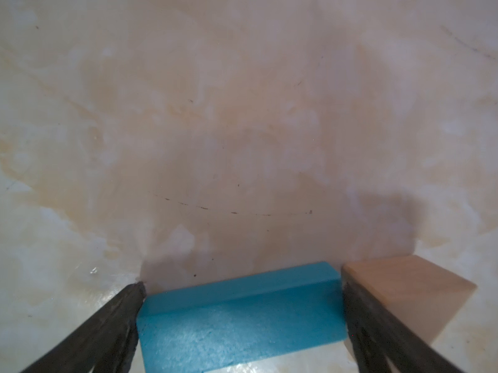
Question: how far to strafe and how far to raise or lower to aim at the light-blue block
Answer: right 0.4 centimeters / down 0.0 centimeters

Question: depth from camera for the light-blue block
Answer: 8.7 centimeters

